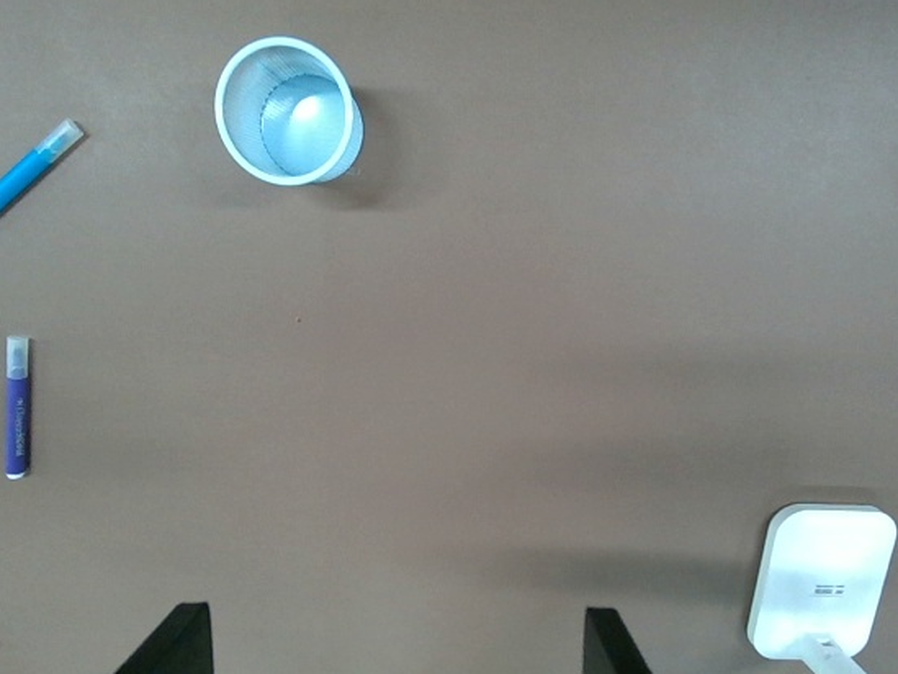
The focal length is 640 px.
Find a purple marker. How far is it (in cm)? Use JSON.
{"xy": [17, 408], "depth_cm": 55.1}
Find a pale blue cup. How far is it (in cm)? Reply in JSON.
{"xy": [285, 112], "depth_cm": 48.7}
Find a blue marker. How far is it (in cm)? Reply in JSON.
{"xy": [15, 179], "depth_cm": 49.4}
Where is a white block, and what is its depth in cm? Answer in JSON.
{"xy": [823, 579], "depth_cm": 60.2}
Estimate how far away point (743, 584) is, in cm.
62.1
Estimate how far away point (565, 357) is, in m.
0.553
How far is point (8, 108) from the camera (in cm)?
49.1
